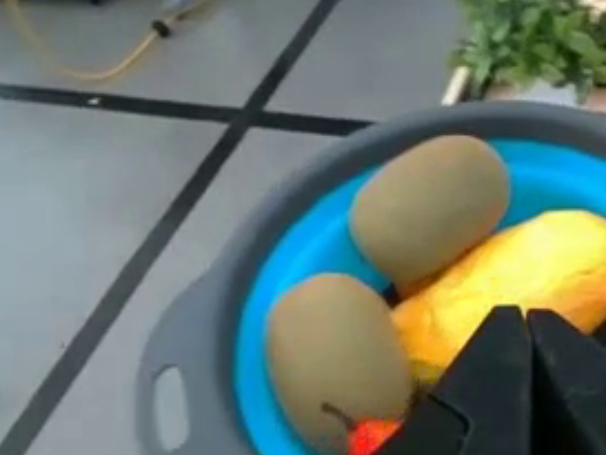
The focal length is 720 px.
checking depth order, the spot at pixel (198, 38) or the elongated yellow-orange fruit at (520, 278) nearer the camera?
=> the elongated yellow-orange fruit at (520, 278)
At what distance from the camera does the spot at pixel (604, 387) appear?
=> 7.3 cm
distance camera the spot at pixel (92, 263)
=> 196.7 cm
